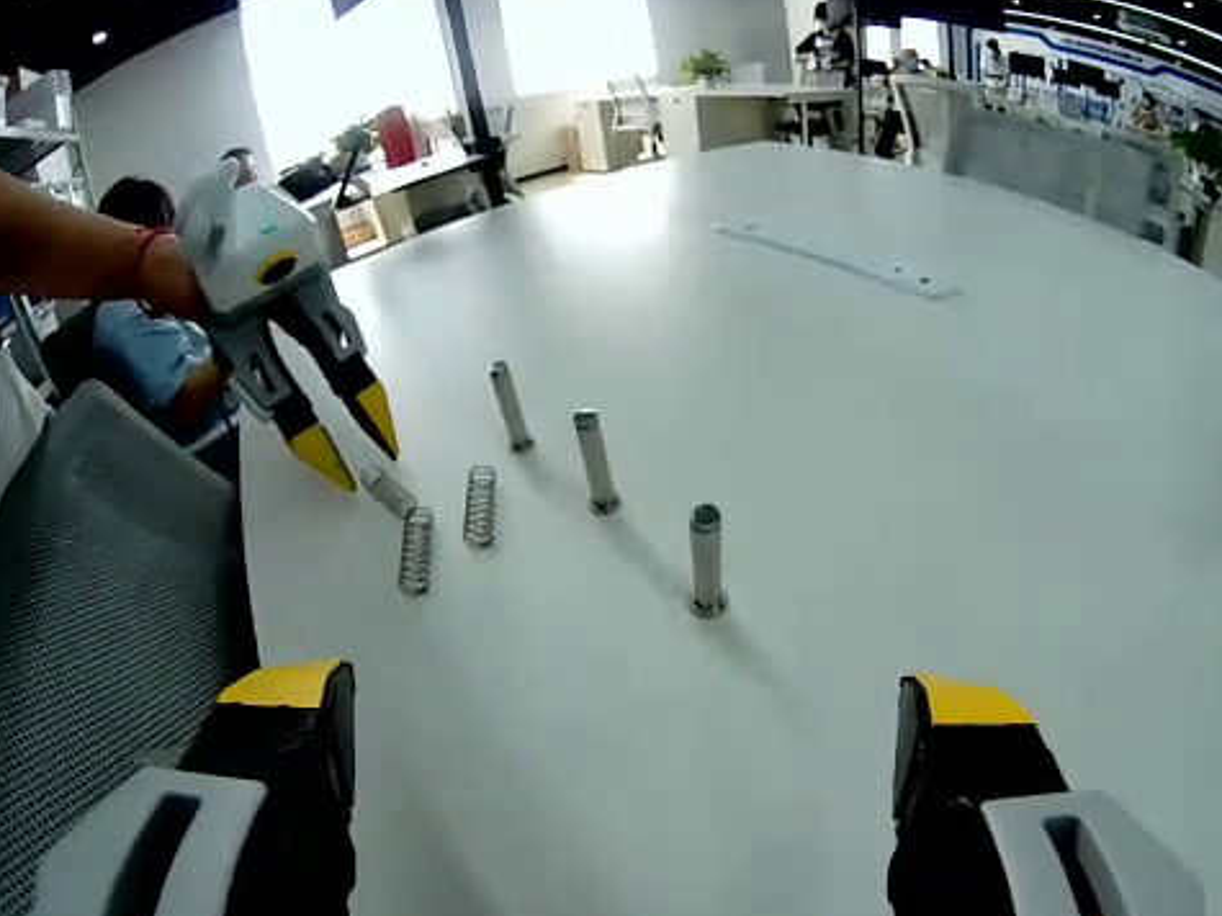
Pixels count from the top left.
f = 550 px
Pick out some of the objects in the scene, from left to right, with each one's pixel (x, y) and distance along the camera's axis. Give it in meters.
metal spring: [376, 479]; 0.320 m
metal spring: [418, 533]; 0.284 m
metal spring: [479, 515]; 0.288 m
metal pin: [500, 376]; 0.305 m
metal pin: [587, 425]; 0.253 m
gray mesh chair: [634, 106]; 4.075 m
white desk: [693, 119]; 3.557 m
green potted plant: [706, 68]; 3.833 m
metal pin: [708, 593]; 0.218 m

